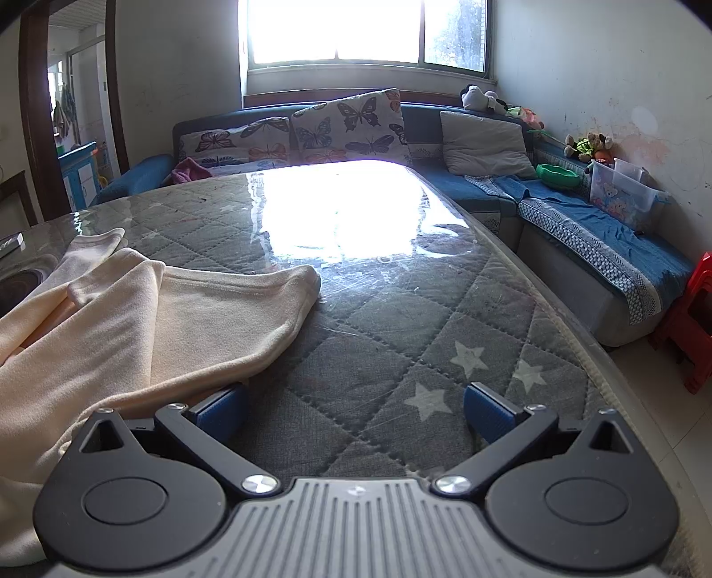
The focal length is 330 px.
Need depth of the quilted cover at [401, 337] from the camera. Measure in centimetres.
20.4 cm from the camera.

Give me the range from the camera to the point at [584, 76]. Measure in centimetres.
135.4 cm from the camera.

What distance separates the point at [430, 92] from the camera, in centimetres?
Its depth is about 207.0 cm.

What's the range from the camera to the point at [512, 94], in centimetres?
It's roughly 211.1 cm from the lens.

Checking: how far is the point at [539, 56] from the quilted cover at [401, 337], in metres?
2.755 m

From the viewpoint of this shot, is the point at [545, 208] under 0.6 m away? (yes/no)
no

